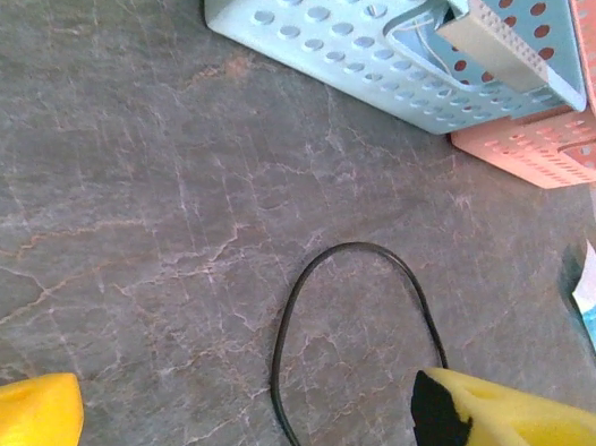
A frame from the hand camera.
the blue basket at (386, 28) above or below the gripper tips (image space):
above
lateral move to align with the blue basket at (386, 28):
6 cm right
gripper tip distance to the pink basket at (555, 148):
32 cm
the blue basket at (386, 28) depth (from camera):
17 cm
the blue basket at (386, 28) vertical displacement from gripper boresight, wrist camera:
7 cm up
